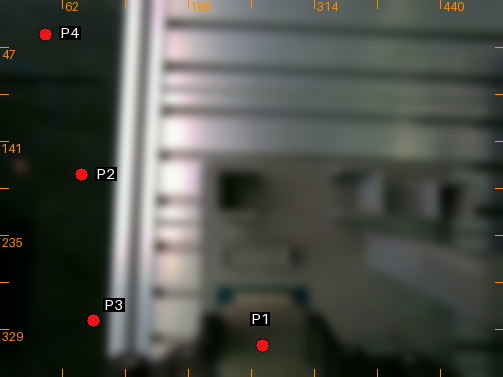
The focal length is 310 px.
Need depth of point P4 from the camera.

115.6 cm

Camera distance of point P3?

110.6 cm

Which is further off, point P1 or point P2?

point P2

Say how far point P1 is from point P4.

144.2 cm

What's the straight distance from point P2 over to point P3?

53.4 cm

